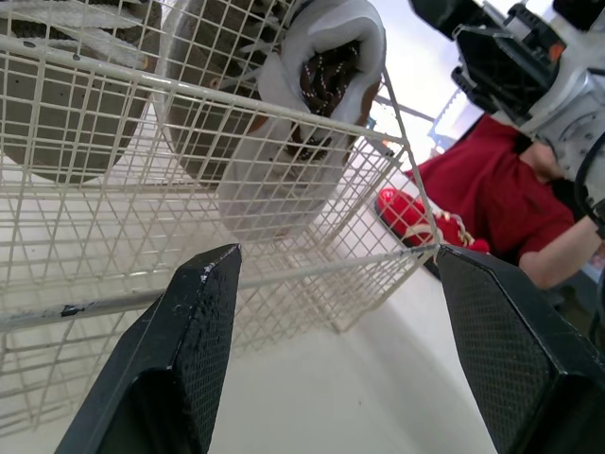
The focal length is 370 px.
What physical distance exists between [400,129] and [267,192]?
10.0 centimetres

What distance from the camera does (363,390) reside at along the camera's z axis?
0.893ft

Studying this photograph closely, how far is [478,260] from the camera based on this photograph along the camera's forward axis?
8.1 cm

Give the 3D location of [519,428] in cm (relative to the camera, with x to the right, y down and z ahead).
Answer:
(3.6, 3.4, 6.2)

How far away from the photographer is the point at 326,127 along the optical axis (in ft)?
0.634

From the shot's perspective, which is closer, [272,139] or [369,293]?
[272,139]

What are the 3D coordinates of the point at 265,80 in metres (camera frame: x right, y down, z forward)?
(-0.021, -0.079, 0.202)

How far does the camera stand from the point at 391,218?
52.5 cm

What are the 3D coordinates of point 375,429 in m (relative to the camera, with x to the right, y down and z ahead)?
(0.048, 0.137, 0.251)

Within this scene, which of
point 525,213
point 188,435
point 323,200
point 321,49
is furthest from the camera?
point 525,213

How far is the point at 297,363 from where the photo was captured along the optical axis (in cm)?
25.8

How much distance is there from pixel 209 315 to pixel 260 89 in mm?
164

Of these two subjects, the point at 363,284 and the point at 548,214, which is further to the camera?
the point at 548,214

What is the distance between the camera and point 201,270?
0.076m

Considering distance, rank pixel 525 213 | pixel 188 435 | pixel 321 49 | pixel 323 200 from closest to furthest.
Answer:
pixel 188 435 → pixel 321 49 → pixel 323 200 → pixel 525 213

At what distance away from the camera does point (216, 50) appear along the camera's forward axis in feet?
0.742

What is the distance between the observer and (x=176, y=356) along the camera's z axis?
58mm

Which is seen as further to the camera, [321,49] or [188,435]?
[321,49]

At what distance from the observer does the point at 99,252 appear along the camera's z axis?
23.0 cm

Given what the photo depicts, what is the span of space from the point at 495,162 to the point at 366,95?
1.042 meters

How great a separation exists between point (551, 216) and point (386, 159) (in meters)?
0.992

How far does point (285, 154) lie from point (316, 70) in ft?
0.161

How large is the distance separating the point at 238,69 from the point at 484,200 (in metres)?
0.981
